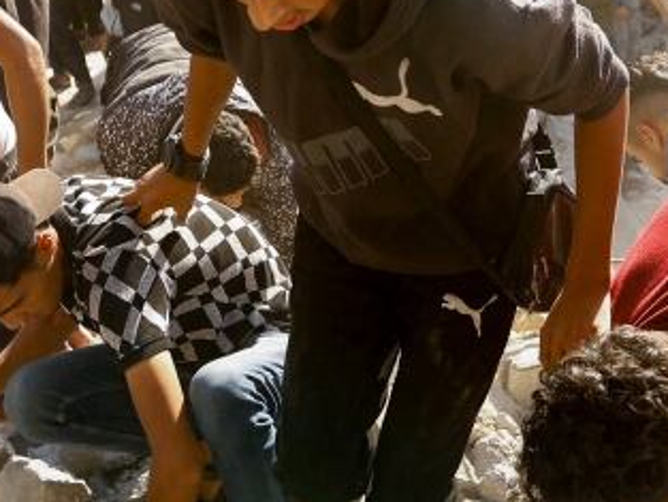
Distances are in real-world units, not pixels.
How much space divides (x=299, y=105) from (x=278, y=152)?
1.92 metres

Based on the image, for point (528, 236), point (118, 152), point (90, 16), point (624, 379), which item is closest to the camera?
point (624, 379)

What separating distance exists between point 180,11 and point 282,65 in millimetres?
295

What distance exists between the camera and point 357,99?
225 centimetres

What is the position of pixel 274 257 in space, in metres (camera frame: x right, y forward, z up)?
(-0.15, 3.25, -0.02)

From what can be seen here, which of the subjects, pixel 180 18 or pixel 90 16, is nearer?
pixel 180 18

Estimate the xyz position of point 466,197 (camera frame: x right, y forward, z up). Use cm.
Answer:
(24, 239, 10)

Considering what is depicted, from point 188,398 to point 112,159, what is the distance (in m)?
1.27

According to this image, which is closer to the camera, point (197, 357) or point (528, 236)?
point (528, 236)

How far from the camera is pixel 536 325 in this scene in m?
4.93

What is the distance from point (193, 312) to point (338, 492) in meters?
0.66

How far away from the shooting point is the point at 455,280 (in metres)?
2.50

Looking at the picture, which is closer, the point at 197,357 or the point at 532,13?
the point at 532,13

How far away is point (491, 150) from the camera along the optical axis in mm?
2356

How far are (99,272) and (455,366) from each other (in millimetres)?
837

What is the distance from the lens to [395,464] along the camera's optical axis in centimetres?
255

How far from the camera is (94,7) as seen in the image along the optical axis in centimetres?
769

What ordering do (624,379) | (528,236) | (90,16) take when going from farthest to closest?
(90,16) → (528,236) → (624,379)

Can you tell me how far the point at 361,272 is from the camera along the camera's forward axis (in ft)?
8.49

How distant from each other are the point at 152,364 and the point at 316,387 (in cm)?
40

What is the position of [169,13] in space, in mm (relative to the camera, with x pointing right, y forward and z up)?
(-312, 2513, 452)

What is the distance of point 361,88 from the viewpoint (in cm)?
222

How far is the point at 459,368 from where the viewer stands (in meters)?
2.51
